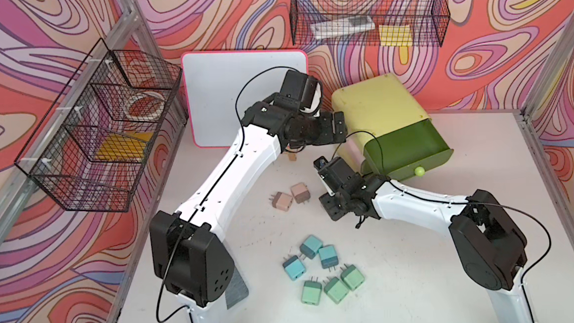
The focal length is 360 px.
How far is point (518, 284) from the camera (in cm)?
57.0
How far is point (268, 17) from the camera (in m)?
1.002
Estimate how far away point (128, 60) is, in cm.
94.9
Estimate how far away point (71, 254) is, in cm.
75.9
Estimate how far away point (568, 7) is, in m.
0.975
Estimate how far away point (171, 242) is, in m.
0.511
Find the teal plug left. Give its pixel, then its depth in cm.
(293, 265), 87.6 cm
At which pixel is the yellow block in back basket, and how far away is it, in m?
(403, 32), 0.919 m
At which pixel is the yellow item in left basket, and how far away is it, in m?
(113, 147), 0.727 m
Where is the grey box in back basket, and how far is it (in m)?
(353, 23), 0.899 m
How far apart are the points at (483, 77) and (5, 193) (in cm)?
120.0
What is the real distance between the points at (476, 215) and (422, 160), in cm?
27.0
